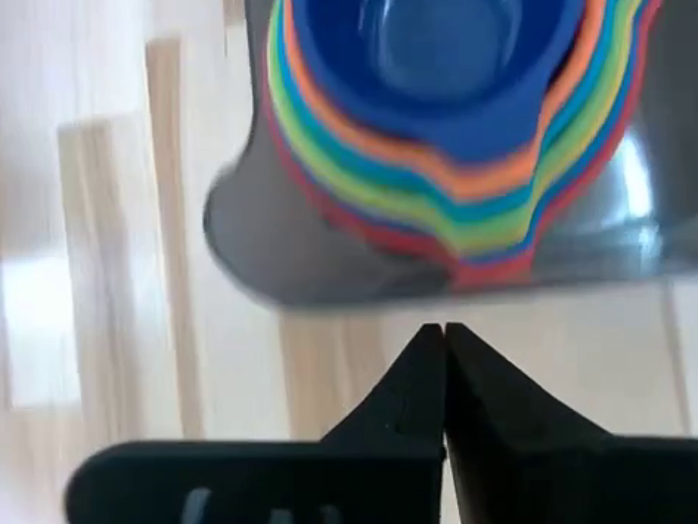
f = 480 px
depth excess of the spot at (59, 384) over the spot at (692, 217) ... 2.5 inches
depth excess of the spot at (108, 34) over the spot at (316, 334) ... 1.1 inches
depth excess of the spot at (157, 185) over the spot at (692, 328) ... 2.2 inches
viewer distance to the spot at (42, 414) ... 8.1 inches
estimated 3D distance, the spot at (316, 334) to the spot at (692, 328) ... 4.8 inches
